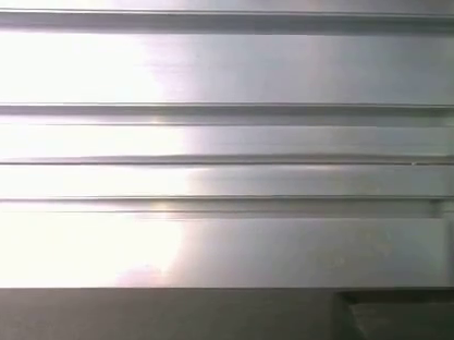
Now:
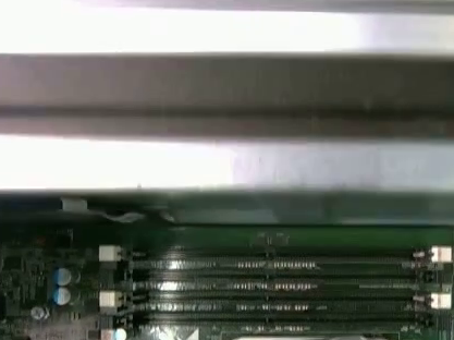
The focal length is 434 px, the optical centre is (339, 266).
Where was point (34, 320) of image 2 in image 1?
out of view
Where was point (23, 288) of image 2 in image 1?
out of view
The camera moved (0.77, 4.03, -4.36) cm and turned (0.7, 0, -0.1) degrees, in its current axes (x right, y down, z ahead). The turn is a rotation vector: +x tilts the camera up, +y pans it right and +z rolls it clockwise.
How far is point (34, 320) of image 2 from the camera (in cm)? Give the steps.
Match in image 1: out of view, so can't triangulate
Depth ≈ 20.4 cm
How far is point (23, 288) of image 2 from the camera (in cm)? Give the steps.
Match in image 1: out of view, so can't triangulate
Depth ≈ 20.4 cm
